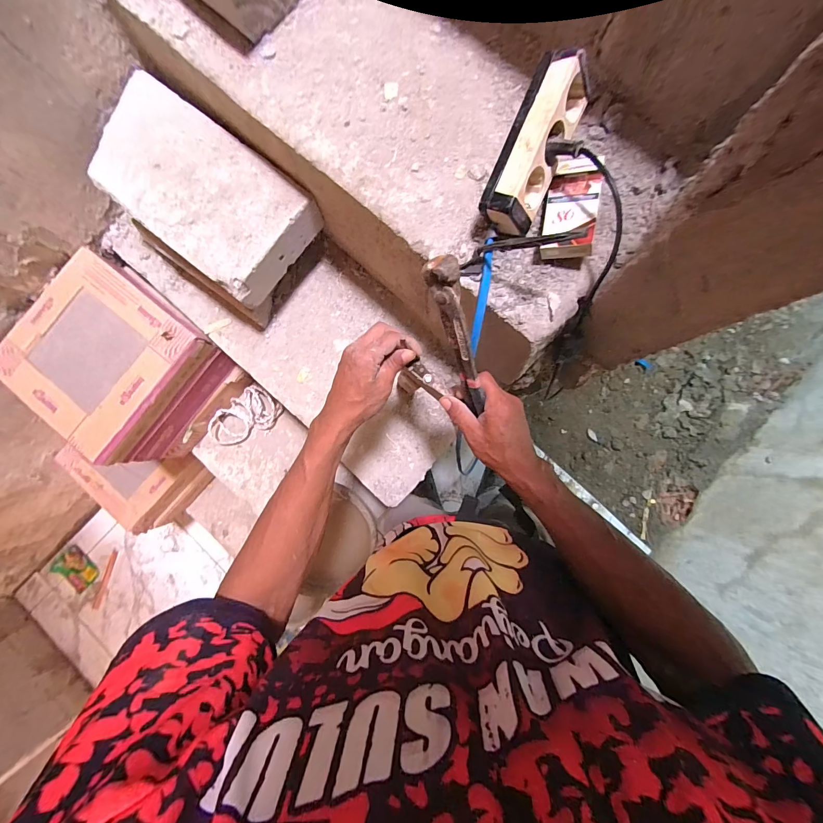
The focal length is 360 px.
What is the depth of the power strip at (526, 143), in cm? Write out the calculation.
Opposite edges: (580, 49), (497, 232)
Real size ≈ 20.7 cm
Size in pixels = √((580 − 497)² + (232 − 49)²) = 201 px
Distance = focal length × real size ÷ size in pixels = 360 × 20.7 ÷ 201 = 37.1 cm
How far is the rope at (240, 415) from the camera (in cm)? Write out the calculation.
Opposite edges: (216, 442), (272, 396)
Real size ≈ 18.1 cm
Size in pixels = √((272 − 216)² + (442 − 396)²) = 72 px
Distance = focal length × real size ÷ size in pixels = 360 × 18.1 ÷ 72 = 90.5 cm
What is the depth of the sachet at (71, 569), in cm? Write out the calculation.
Opposite edges: (59, 552), (92, 585)
Real size ≈ 17.6 cm
Size in pixels = √((92 − 59)² + (585 − 552)²) = 47 px
Distance = focal length × real size ÷ size in pixels = 360 × 17.6 ÷ 47 = 134.8 cm
